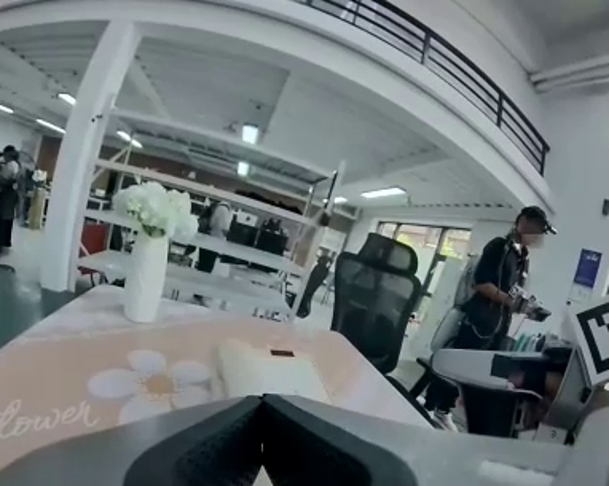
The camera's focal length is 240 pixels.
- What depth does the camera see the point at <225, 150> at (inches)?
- 84 in
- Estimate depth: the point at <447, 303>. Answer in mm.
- 3407 mm
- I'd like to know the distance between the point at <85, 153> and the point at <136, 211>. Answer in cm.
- 186 cm
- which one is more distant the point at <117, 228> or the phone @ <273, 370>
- the point at <117, 228>
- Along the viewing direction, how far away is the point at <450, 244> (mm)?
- 4361 mm
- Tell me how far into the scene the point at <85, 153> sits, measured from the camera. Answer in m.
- 1.35 m
